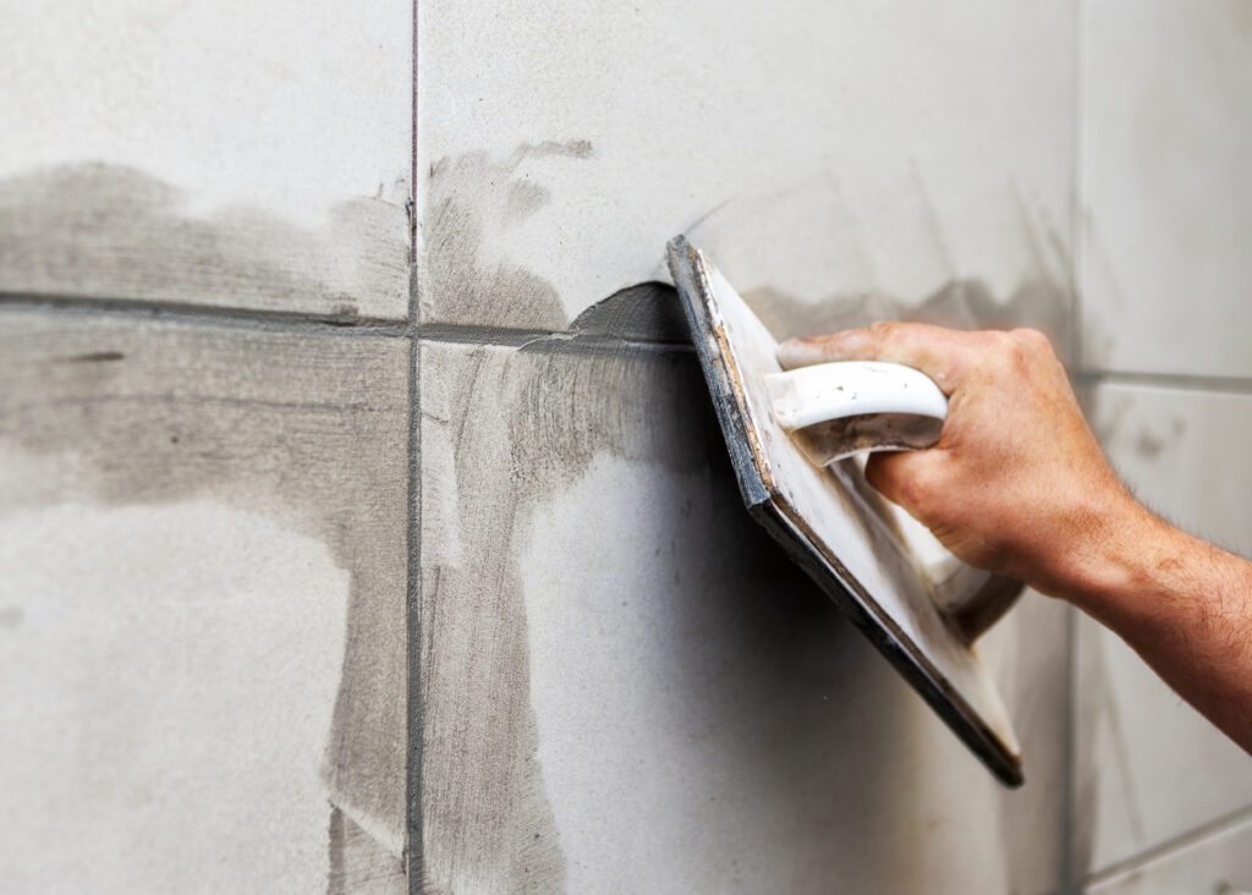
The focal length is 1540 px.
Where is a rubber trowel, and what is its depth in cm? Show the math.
Position in the image: (845, 511)
Edges: (680, 237), (1022, 778)
Size in pixels = √((1022 - 680)² + (778 - 237)²) = 640 px
True size ≈ 25.0 cm
Depth = focal length × true size / size in pixels = 1540 × 25.0 / 640 = 60.2 cm
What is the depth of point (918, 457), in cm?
62.1
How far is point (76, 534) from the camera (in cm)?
49.1
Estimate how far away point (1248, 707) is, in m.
0.636
